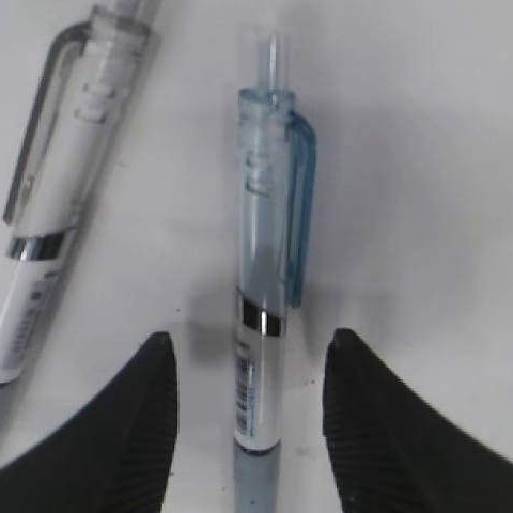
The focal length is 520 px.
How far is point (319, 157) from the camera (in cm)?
11.0
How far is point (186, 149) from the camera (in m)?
0.108
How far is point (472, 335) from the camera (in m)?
0.127
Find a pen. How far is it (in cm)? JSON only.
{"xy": [277, 141], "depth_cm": 10.0}
